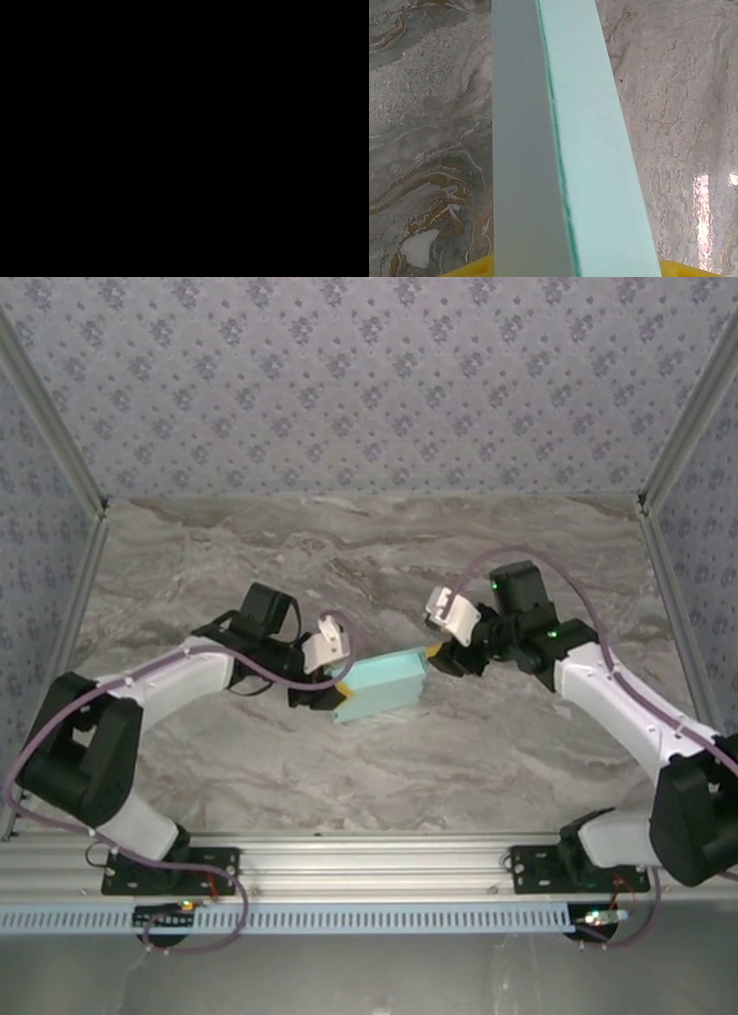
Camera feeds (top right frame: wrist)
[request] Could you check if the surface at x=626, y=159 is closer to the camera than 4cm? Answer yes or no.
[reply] no
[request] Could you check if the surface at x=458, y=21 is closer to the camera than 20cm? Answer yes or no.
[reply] no
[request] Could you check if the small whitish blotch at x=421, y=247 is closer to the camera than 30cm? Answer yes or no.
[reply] yes
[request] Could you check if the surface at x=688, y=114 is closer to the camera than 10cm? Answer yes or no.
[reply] no
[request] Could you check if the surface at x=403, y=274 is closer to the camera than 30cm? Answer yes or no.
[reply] yes
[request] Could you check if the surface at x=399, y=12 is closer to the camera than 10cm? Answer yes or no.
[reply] no
